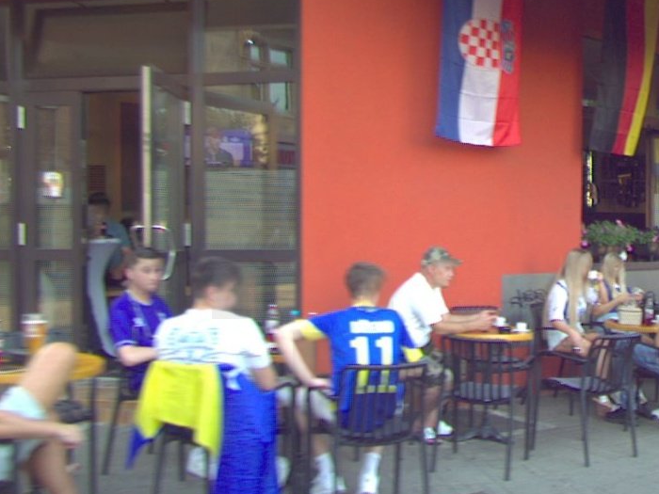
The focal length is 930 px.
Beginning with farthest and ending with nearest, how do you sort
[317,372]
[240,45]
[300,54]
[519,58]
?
[240,45], [519,58], [300,54], [317,372]

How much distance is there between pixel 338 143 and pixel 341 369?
116 inches

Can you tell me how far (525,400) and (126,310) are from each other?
311 cm

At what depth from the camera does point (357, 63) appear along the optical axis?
7.26 m

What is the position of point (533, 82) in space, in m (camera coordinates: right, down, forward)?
(1.75, -1.36, 7.86)

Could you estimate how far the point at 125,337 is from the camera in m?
5.43

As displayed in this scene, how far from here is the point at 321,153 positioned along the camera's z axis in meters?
7.25

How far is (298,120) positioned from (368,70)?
0.65 meters

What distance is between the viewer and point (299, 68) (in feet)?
23.7

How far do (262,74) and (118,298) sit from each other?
241cm

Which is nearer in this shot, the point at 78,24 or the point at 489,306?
the point at 489,306

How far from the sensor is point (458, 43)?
7110 millimetres

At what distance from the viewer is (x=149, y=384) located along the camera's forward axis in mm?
4502

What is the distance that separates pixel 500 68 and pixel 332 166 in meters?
1.49

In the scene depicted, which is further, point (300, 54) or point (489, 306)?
point (300, 54)

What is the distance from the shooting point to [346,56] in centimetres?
724

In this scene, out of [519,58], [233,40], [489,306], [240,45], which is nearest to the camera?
[489,306]

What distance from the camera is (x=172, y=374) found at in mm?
4458

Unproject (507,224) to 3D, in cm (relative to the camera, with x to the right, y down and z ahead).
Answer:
(149, -19, 770)

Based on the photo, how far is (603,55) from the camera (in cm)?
790

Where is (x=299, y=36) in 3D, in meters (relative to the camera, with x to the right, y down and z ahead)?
(-0.20, -1.54, 7.26)

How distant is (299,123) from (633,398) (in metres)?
3.19

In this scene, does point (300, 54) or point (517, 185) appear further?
point (517, 185)
